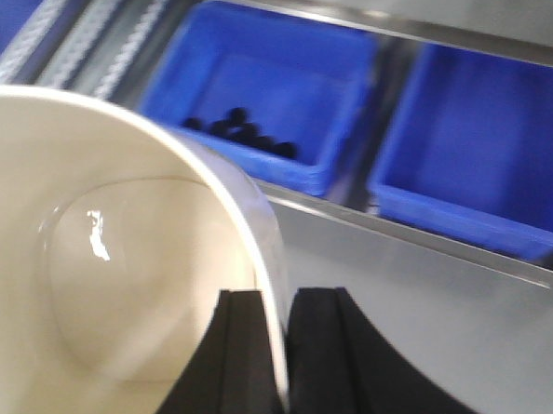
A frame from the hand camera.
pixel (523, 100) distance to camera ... 102.5 centimeters.
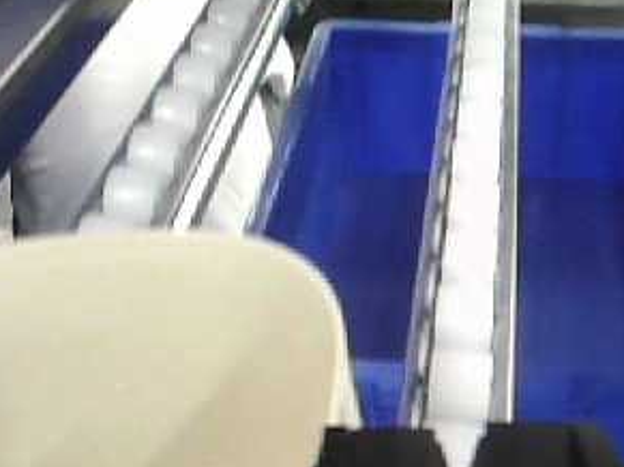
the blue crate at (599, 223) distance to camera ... 97.1 centimeters.
